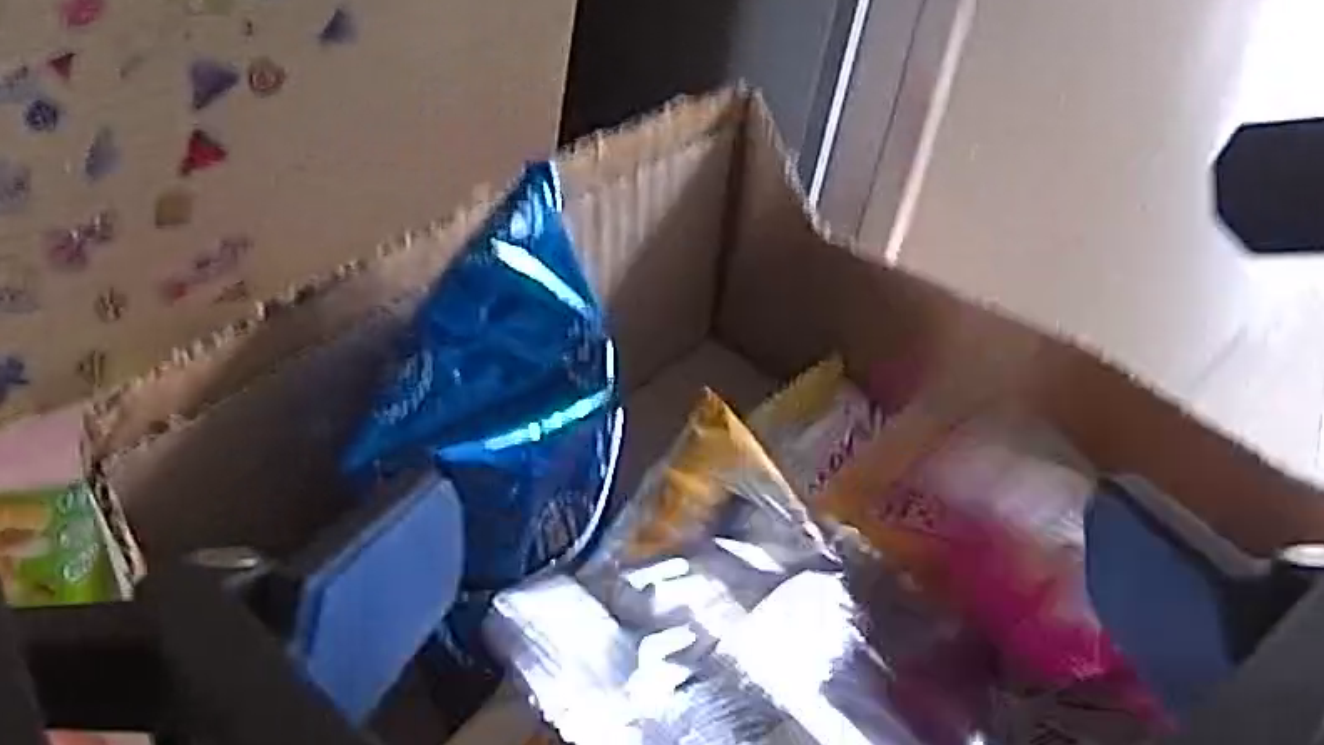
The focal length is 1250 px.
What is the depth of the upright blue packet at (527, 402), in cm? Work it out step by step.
Actual span ≈ 4.9 cm
Endpoints: (415, 309), (614, 474)
Span in pixels = sqrt((614 - 415)^2 + (474 - 309)^2) = 259 px
Distance = focal length * actual span / span in pixels = 1250 * 4.9 / 259 = 23.6 cm
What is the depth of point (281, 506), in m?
0.226
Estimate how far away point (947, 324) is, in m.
0.306
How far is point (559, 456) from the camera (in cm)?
21.0
